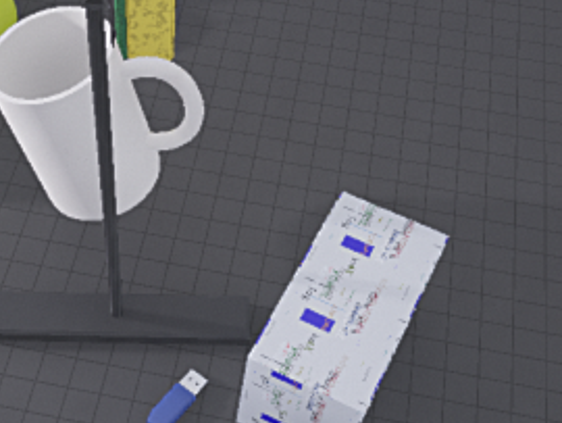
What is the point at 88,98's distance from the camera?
1.495 feet

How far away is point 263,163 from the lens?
2.085ft

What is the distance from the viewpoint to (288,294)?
1.571 feet

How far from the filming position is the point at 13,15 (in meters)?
0.65

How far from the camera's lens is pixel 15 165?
61.1cm

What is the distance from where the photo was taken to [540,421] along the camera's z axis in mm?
541

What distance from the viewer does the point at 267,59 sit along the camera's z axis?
0.70 meters
